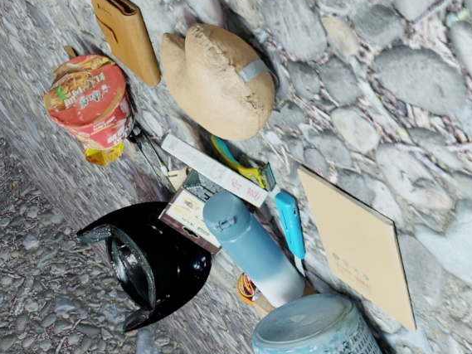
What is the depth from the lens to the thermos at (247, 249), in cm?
109.5
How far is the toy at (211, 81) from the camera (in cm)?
85.2
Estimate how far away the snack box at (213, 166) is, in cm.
106.7
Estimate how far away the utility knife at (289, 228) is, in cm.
104.9
